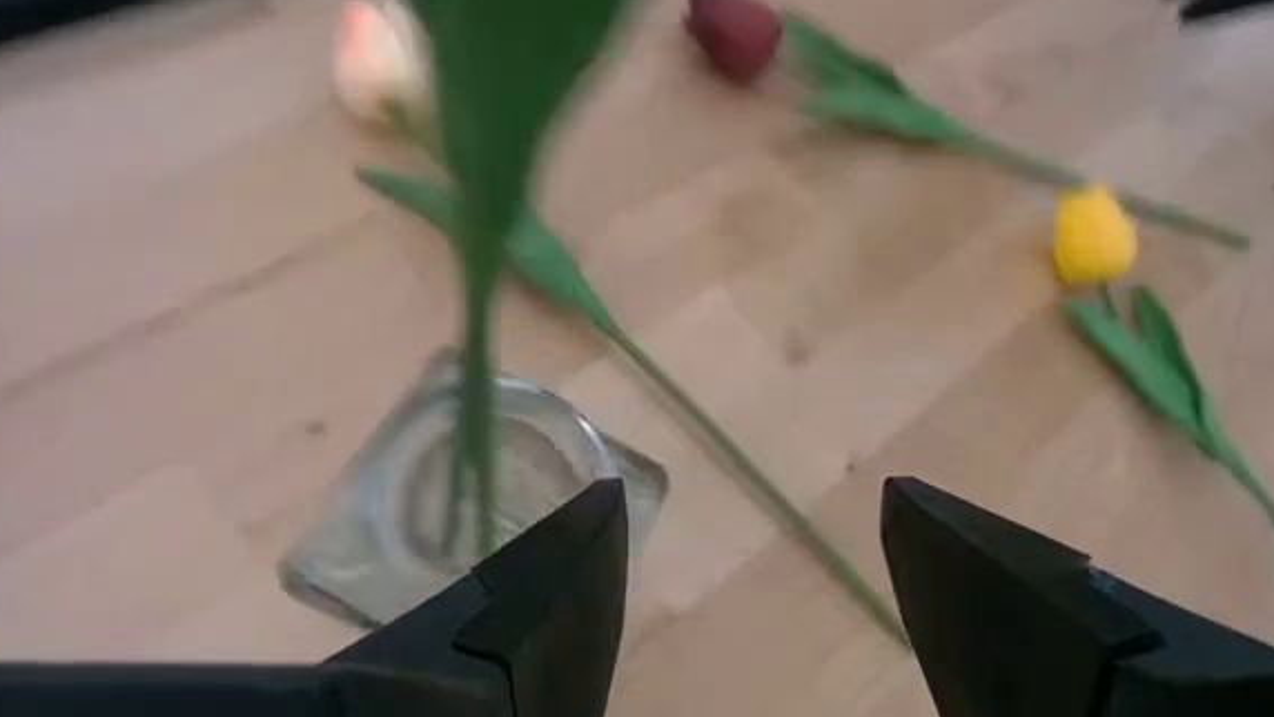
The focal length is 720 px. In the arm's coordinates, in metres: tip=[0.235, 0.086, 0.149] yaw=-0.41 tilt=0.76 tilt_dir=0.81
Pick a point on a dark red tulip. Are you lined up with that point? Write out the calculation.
Dark red tulip: at (736, 23)
Spot straight below the gripper: (575, 601)
Gap right in the picture: about 0.051 m
Gap up in the picture: about 0.240 m
Picture right, in the arm's axes = (cos(yaw), sin(yaw)) = (cos(-0.41), sin(-0.41)) = (0.917, -0.399)
Picture up, in the arm's axes = (-sin(yaw), cos(yaw)) = (0.399, 0.917)
Move = gap right * picture right + gap up * picture up = 0.051 * (0.917, -0.399) + 0.240 * (0.399, 0.917) = (0.143, 0.200) m
Target = tip + move = (0.235, 0.086) + (0.143, 0.200) = (0.378, 0.286) m
Distance to move = sqrt(0.143^2 + 0.200^2) = 0.246 m
Lined up (within 0.02 m)? 0.246 >= 0.02, so no
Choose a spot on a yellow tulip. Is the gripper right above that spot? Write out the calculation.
Yellow tulip: at (1096, 246)
Spot straight below the gripper: (575, 601)
Gap right in the picture: about 0.226 m
Gap up in the picture: about 0.159 m
Picture right, in the arm's axes = (cos(yaw), sin(yaw)) = (cos(-0.41), sin(-0.41)) = (0.917, -0.399)
Picture up, in the arm's axes = (-sin(yaw), cos(yaw)) = (0.399, 0.917)
Move = gap right * picture right + gap up * picture up = 0.226 * (0.917, -0.399) + 0.159 * (0.399, 0.917) = (0.271, 0.056) m
Target = tip + move = (0.235, 0.086) + (0.271, 0.056) = (0.506, 0.142) m
Distance to move = sqrt(0.271^2 + 0.056^2) = 0.277 m
Lined up (within 0.02 m)? 0.277 >= 0.02, so no
